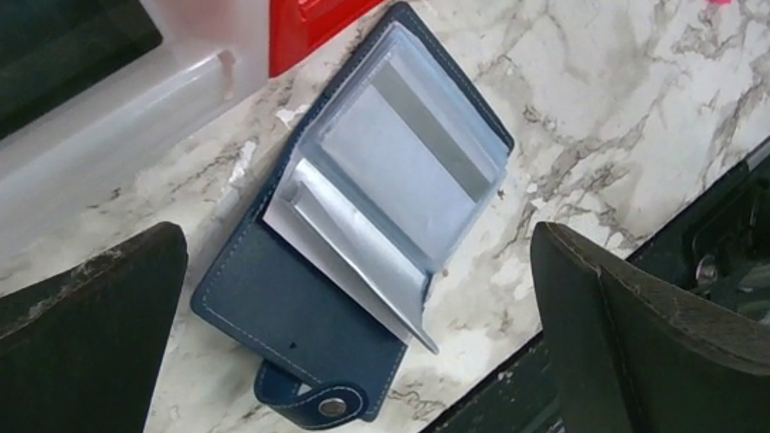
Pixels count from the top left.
the card holder overall length = 16.9 centimeters.
